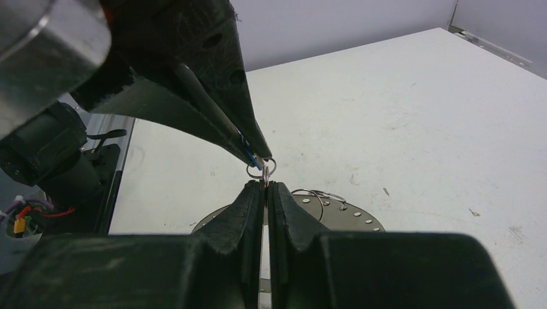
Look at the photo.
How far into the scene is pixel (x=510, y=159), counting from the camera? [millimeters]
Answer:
349mm
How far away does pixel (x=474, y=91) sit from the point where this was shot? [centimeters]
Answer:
46.2cm
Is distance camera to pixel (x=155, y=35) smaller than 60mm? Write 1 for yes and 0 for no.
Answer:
0
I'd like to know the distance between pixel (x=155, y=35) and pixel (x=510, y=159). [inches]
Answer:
16.9in
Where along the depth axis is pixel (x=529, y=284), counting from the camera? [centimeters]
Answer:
24.7cm
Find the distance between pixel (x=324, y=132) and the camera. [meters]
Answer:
0.435m
